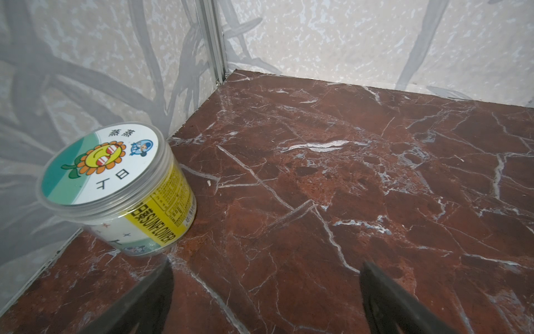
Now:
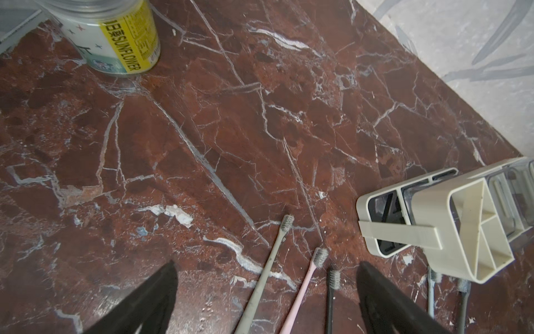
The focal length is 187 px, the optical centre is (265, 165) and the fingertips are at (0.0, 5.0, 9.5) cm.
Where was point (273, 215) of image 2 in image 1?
out of view
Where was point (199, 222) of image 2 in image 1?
out of view
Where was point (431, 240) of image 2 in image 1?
out of view
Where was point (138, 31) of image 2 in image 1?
[168, 201]
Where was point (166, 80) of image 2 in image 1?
[204, 238]
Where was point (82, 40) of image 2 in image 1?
[110, 235]
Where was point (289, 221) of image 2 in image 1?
out of view
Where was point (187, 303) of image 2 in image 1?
out of view
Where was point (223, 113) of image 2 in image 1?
[279, 259]
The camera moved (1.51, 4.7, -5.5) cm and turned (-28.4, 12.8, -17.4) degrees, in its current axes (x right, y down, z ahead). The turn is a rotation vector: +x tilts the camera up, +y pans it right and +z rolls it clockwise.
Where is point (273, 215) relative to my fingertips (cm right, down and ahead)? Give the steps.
In image 1: out of view, so can't triangulate
Depth by eye ≈ 23.7 cm
Right of the camera ≈ 1.0 cm
Down from the camera ≈ 5.9 cm
From the fingertips = (right, down, depth) − fingertips = (1.0, 5.9, 23.7) − (0.0, 5.0, 9.5) = (1.0, 0.9, 14.2) cm
Would the fingertips close on that exact spot? no
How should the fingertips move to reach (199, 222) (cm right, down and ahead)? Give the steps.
In image 1: out of view, so can't triangulate
Depth by eye ≈ 21.0 cm
Right of the camera ≈ -7.5 cm
Down from the camera ≈ 6.0 cm
From the fingertips = (right, down, depth) − fingertips = (-7.5, 6.0, 21.0) − (0.0, 5.0, 9.5) = (-7.5, 1.0, 11.5) cm
Would the fingertips close on that exact spot? no
